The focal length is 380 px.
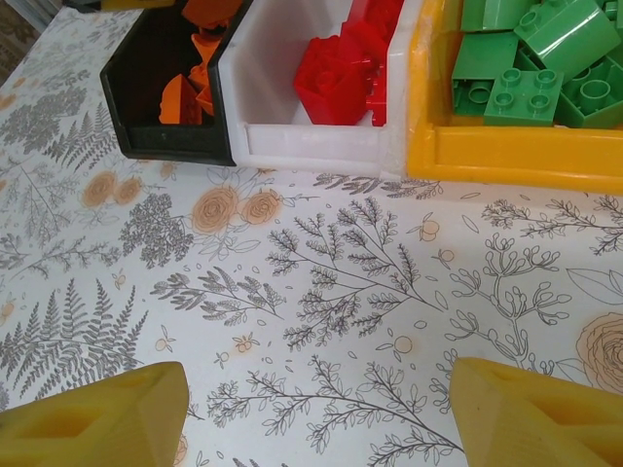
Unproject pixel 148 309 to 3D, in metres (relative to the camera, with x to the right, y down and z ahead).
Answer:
(-0.119, 0.055, 0.272)

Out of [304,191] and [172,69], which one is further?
[172,69]

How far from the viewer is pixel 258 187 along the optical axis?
28.7 cm

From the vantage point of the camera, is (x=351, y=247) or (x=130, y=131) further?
(x=130, y=131)

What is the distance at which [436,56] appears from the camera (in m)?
0.19

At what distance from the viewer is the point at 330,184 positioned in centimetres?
26.3

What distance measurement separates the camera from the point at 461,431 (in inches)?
3.49

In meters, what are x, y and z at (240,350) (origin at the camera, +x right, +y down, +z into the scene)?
(-0.045, 0.072, 0.231)

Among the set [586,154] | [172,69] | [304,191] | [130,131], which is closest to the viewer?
[586,154]

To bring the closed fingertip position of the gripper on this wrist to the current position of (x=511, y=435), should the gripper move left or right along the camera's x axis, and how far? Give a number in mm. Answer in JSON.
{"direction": "right", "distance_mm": 34}

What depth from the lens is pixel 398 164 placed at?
209 mm

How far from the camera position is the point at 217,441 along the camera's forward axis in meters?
0.21

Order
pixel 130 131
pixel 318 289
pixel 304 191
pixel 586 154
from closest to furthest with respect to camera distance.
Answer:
1. pixel 586 154
2. pixel 318 289
3. pixel 304 191
4. pixel 130 131

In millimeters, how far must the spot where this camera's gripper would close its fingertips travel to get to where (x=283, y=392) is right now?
130

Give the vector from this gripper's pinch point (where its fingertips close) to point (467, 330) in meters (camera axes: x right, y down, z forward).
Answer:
(0.076, 0.013, 0.097)

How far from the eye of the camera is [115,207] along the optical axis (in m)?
0.34

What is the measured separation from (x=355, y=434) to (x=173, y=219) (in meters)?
0.21

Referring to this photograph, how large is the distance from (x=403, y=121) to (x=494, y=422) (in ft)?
0.52

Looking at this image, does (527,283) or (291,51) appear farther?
(291,51)

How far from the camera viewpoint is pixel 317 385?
20.5cm

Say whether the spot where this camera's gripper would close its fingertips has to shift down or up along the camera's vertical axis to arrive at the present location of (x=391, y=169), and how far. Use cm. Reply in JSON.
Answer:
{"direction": "up", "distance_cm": 7.1}

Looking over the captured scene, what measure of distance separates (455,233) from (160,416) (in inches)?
7.12

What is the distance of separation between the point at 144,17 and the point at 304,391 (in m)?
0.31

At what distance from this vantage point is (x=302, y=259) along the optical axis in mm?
245

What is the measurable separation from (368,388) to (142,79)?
0.961 ft

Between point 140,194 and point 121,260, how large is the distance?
6.4 centimetres

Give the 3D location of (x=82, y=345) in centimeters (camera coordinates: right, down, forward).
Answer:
(-17.2, 8.4, 27.9)
